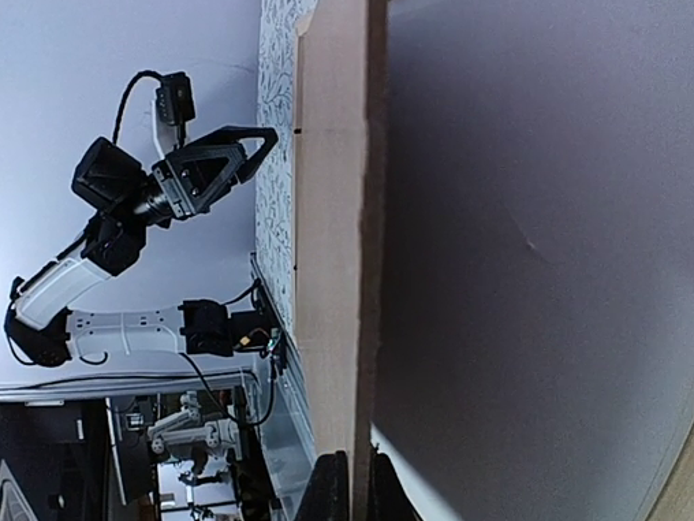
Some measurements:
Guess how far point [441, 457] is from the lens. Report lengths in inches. around 9.4 inches
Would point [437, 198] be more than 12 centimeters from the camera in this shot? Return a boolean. true
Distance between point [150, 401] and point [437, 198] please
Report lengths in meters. around 1.158 meters
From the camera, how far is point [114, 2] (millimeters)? around 673 millimeters
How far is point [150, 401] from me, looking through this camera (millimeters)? around 1145 millimeters
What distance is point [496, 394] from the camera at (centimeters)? around 19.1 centimeters
